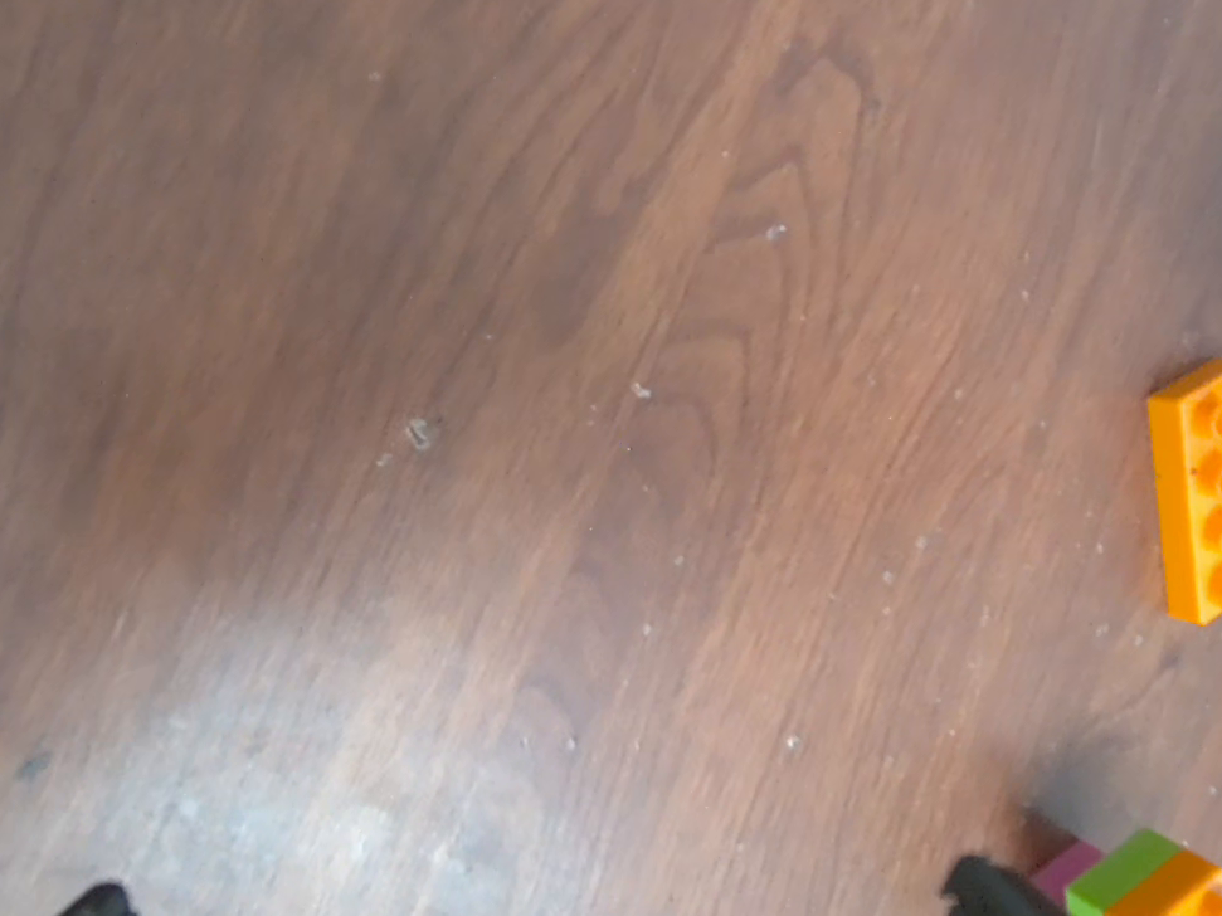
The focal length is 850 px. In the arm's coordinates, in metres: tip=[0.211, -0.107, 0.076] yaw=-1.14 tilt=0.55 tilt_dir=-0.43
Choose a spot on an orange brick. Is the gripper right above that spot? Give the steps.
Orange brick: pixel (1212, 454)
Spot straight below the gripper: (408, 673)
Gap right in the image ≈ 0.221 m
Gap up in the image ≈ 0.024 m
Image right, in the arm's axes = (cos(yaw), sin(yaw)) = (cos(-1.14), sin(-1.14)) = (0.418, -0.909)
Image up, in the arm's axes = (-sin(yaw), cos(yaw)) = (0.909, 0.418)
Move = gap right × image right + gap up × image up = 0.221 × (0.418, -0.909) + 0.024 × (0.909, 0.418) = (0.114, -0.191) m
Goal = tip + move = (0.211, -0.107) + (0.114, -0.191) = (0.325, -0.298) m
Length of the move = √(0.114² + (-0.191)²) = 0.222 m
Lined up (within 0.02 m)? 0.222 ≥ 0.02, so no
